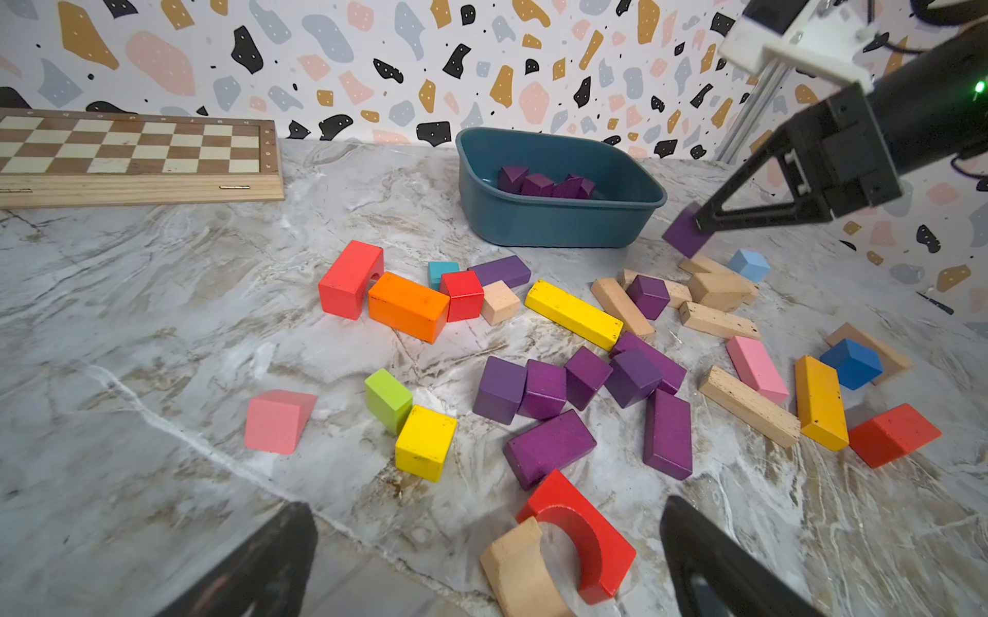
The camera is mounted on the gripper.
> Range to the teal storage bin near column 556, row 224, in centimeters?
37.7 centimetres.
> The red arch block near column 588, row 534, left or right of the fingertips, and how much, in centimeters?
5.4 centimetres right.
> Say the move that gets the fingers lined up with the teal storage bin near column 556, row 224. Use centimeters.
7.3 centimetres right and 0.3 centimetres up.
> Ignoring left-right and up-down, how far ahead of the fingers along the approach axis is the red arch block near column 588, row 534, in centimeters?
5.7 centimetres.
> tell me up or down in the wrist image to point at the red arch block near column 588, row 534
Down.
